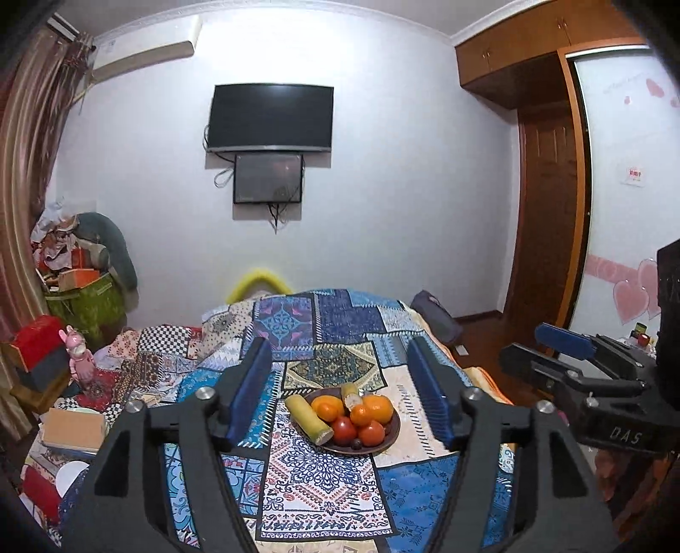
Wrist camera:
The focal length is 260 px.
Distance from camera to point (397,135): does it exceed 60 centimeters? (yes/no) Yes
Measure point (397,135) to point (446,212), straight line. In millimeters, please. 660 millimeters
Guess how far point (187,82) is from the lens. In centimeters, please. 108.9 centimeters
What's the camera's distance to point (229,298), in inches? 60.5 inches
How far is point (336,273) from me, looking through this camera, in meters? 1.684 meters
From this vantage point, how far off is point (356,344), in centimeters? 70.8 centimeters
